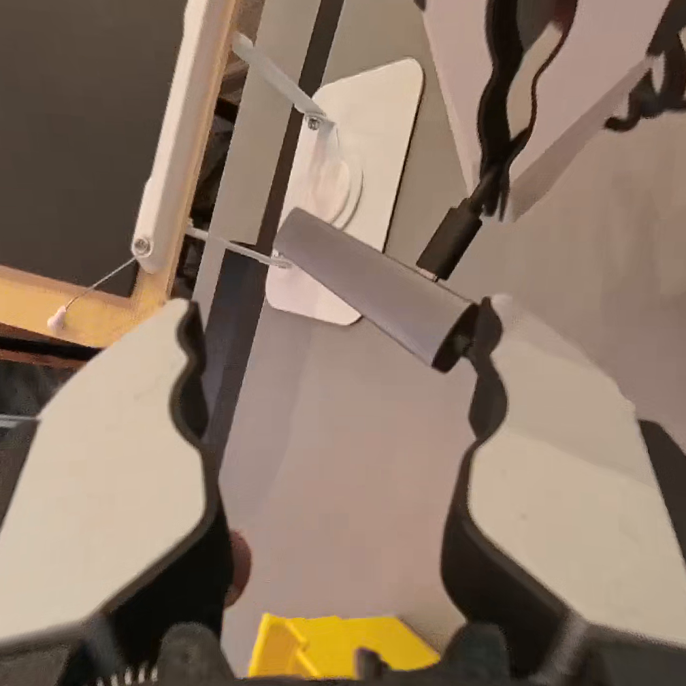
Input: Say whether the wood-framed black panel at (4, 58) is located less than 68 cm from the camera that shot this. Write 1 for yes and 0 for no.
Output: 1
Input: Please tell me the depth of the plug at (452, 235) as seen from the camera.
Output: 16.3 cm
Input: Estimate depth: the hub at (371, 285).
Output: 17.3 cm
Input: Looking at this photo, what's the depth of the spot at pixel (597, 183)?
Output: 31.5 cm
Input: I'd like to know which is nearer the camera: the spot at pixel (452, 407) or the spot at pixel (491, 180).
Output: The spot at pixel (491, 180)
